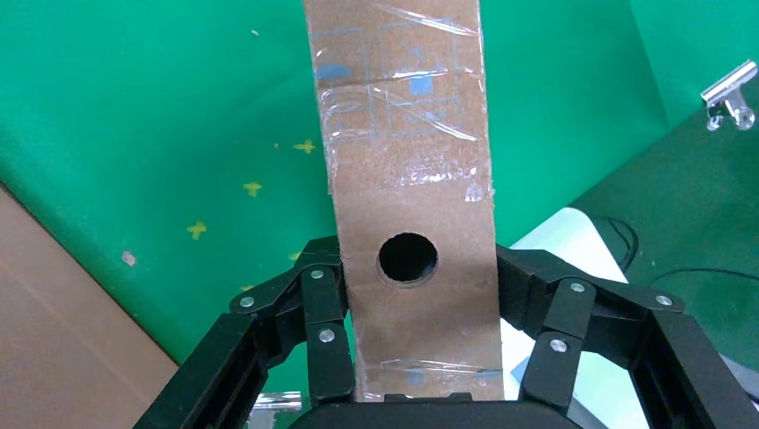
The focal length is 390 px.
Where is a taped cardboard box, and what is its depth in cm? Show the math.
Pixel: (396, 49)
Edge pixels: (334, 204), (492, 193)
Apparent size = sqrt((492 - 334)^2 + (204 - 193)^2) = 158 px
Actual size ≈ 5.1 cm
Depth = focal length * actual size / apparent size = 390 * 5.1 / 158 = 12.6 cm
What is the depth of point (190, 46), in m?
0.296
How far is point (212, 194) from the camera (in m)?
0.329
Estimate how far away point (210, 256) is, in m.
0.343
